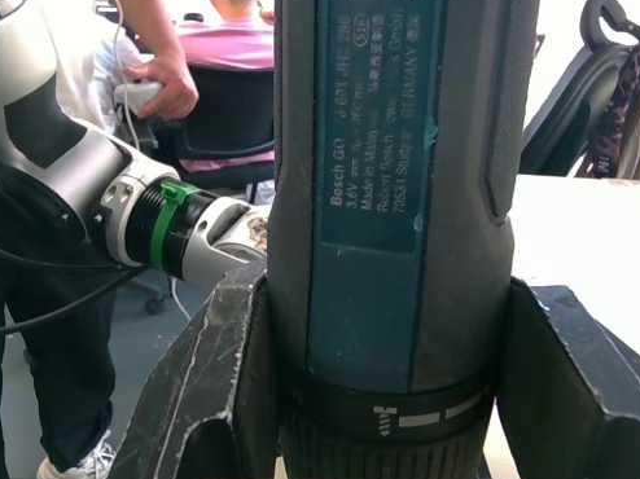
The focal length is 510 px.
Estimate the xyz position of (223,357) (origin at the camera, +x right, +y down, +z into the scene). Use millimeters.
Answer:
(-12, 15, 66)

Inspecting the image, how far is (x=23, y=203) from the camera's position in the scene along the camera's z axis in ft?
0.951

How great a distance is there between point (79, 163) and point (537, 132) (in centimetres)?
74.4

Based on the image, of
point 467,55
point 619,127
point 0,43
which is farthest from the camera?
point 619,127

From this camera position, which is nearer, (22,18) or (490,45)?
(490,45)

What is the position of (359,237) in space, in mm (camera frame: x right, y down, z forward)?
(5, 0, 67)

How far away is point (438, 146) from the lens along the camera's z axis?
0.202 feet

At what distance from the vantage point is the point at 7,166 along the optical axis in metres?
0.281

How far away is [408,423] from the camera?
0.076 metres

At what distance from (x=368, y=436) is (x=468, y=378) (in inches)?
0.69

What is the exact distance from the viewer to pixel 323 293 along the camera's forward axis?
0.072 m

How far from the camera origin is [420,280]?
0.067 m

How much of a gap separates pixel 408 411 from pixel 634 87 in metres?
0.939

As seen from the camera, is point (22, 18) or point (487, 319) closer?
point (487, 319)

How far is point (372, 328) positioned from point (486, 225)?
0.021 meters

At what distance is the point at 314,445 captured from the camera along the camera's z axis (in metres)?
0.084

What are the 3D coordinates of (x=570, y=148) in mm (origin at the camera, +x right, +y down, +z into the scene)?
(424, -154, 826)

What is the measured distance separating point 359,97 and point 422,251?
2.1cm

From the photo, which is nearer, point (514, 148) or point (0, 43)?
point (514, 148)

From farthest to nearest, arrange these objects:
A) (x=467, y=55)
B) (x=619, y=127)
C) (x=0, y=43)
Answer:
(x=619, y=127)
(x=0, y=43)
(x=467, y=55)

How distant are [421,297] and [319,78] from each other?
3.2cm

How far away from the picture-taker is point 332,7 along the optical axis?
0.198 feet

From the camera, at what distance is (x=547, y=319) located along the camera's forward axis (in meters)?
0.068
